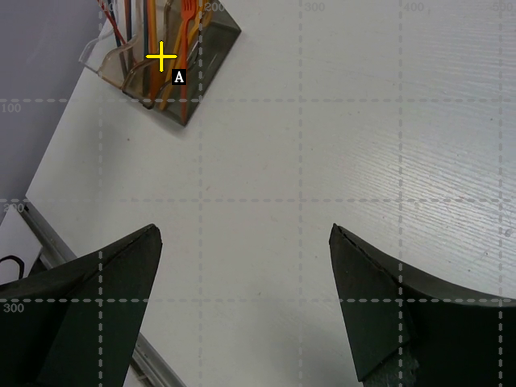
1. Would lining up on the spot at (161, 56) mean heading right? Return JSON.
{"estimate": false}
